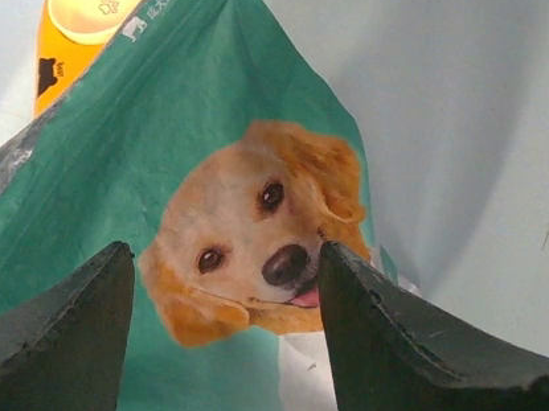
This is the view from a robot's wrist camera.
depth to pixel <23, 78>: 644 millimeters
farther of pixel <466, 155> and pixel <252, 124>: pixel <466, 155>
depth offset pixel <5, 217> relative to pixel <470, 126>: -358 millimeters
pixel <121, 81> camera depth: 189 millimeters
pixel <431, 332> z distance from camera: 88 millimeters
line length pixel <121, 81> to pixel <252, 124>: 60 millimeters
